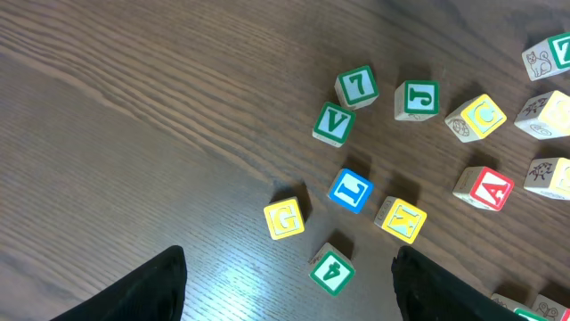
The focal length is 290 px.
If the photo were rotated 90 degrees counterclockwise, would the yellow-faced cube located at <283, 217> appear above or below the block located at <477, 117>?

Below.

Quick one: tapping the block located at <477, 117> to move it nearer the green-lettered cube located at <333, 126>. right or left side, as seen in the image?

Right.

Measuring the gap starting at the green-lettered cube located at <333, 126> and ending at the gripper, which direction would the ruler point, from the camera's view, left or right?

Left.

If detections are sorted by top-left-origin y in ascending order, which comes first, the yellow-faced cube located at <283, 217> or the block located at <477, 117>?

The block.

